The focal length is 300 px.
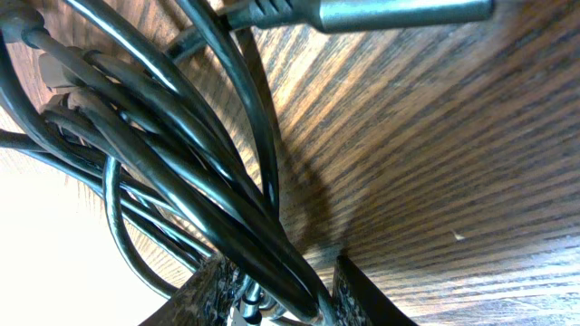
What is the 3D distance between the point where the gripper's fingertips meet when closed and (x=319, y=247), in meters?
0.013

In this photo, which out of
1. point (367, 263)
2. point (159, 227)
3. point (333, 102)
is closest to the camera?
point (333, 102)

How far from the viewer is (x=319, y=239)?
0.306 feet

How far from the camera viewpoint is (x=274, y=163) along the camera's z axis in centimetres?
7.5

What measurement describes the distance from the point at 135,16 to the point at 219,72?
29 mm

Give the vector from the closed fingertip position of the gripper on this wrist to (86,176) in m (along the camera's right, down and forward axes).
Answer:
(-0.071, -0.030, 0.008)

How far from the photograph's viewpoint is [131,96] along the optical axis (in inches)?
2.67

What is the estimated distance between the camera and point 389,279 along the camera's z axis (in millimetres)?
88

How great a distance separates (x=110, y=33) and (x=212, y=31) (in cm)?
2.4

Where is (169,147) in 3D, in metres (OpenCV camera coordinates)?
(-0.027, -0.003, 0.066)

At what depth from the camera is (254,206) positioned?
0.072 meters

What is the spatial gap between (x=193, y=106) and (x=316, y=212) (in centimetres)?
4.5

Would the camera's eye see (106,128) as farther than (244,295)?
No

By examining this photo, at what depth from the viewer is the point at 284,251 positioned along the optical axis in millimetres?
73

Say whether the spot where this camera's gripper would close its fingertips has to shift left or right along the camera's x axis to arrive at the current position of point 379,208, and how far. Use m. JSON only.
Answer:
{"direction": "right", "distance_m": 0.023}

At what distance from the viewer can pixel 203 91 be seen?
0.256 ft

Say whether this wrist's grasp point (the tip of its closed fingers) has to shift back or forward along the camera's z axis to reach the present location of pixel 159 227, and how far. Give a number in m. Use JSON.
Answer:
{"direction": "forward", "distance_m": 0.021}

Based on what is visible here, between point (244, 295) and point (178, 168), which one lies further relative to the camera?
point (244, 295)

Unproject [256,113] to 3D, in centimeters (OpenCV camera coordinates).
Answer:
(-0.7, -1.1, 6.8)

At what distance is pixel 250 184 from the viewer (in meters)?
0.072

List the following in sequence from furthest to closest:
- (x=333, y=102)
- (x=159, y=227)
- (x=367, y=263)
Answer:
(x=159, y=227)
(x=367, y=263)
(x=333, y=102)

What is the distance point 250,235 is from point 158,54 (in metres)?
0.047

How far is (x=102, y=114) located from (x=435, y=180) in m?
0.072

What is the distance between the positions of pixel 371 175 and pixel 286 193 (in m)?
0.028

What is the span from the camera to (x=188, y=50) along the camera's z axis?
68mm

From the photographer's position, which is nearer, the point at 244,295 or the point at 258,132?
the point at 258,132

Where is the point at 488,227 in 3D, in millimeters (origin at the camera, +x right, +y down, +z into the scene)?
(42, 14, 61)
